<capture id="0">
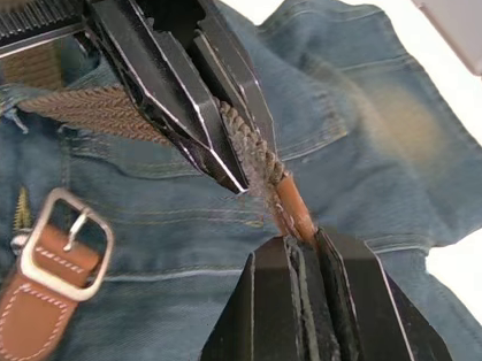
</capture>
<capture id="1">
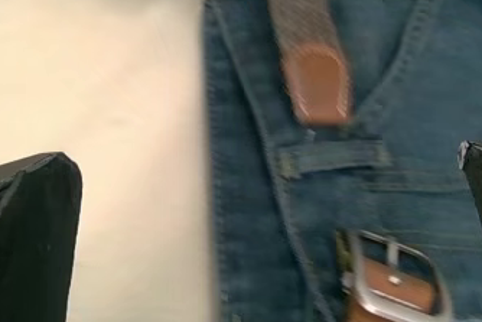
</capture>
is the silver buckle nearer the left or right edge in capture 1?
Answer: Right
